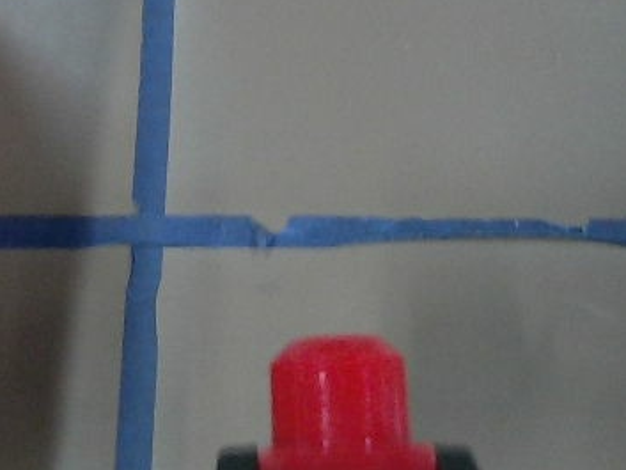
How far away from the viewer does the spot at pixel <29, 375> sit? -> Roughly 23.6 centimetres
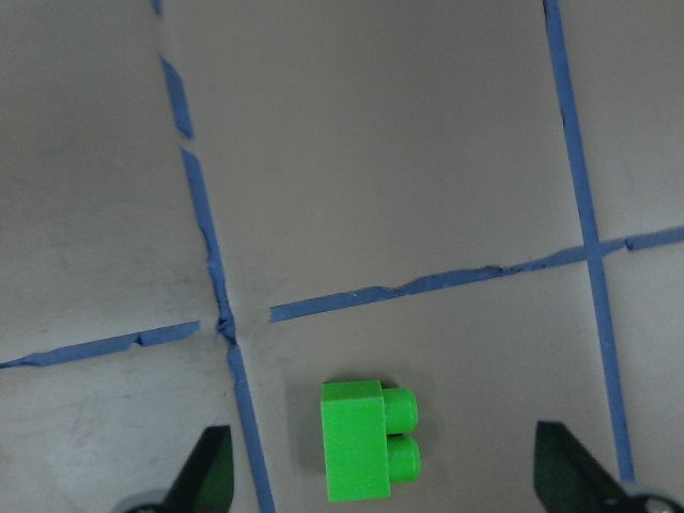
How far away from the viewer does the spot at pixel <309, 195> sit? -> Roughly 31.0 centimetres
